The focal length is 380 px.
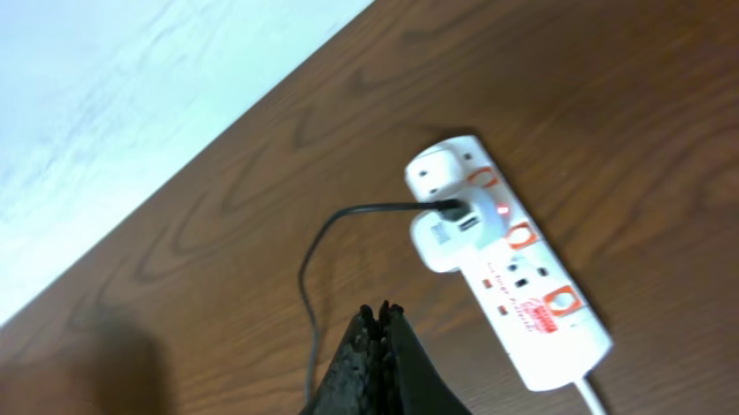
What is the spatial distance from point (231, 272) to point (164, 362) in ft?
0.535

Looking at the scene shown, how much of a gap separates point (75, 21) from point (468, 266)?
404mm

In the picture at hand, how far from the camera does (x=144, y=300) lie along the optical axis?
536mm

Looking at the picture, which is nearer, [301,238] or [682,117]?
[682,117]

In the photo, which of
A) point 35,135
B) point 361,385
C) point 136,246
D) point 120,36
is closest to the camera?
point 361,385

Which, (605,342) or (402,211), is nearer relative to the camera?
(605,342)

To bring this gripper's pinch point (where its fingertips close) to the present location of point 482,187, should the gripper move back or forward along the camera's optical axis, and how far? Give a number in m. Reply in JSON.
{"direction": "forward", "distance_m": 0.212}

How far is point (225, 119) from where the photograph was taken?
19.76 inches

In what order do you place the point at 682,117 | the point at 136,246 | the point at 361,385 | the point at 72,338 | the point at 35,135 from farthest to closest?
the point at 72,338, the point at 136,246, the point at 35,135, the point at 682,117, the point at 361,385

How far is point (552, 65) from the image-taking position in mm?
322

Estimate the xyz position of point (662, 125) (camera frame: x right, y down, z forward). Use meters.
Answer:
(0.221, -0.060, 0.277)

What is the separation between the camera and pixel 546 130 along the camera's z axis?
1.035 ft

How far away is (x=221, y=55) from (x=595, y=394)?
0.471 meters

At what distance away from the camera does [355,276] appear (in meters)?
0.379

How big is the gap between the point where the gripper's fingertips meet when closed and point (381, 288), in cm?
27.1

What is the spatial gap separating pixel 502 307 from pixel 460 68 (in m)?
0.226

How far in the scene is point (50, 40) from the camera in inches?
13.29

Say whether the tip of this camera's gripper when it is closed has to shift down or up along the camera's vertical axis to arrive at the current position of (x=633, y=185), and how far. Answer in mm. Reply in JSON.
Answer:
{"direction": "up", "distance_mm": 50}

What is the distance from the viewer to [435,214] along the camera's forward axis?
286 mm

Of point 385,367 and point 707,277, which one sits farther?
point 707,277

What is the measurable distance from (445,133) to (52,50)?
37.5 cm

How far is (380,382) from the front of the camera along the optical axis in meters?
0.064

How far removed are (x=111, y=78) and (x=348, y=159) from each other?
0.861 ft

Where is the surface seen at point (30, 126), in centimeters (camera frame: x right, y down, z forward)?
(-36.2, -8.6, 40.0)

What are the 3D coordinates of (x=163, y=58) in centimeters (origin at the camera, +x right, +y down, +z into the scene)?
(-21.4, -15.6, 39.2)

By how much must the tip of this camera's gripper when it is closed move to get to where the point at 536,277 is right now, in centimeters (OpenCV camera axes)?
(12.6, 1.8, 18.0)

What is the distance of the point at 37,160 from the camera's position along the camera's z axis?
1.445 ft
